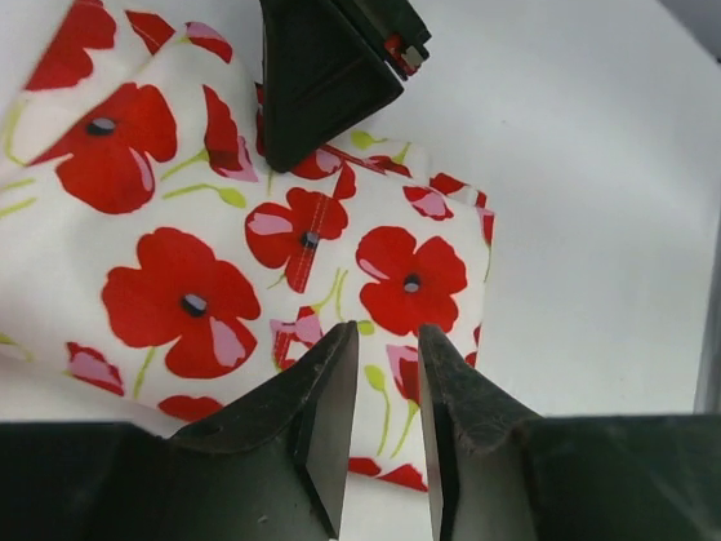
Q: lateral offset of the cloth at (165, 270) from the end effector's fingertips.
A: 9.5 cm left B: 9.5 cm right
A
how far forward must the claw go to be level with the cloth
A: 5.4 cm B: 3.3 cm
A
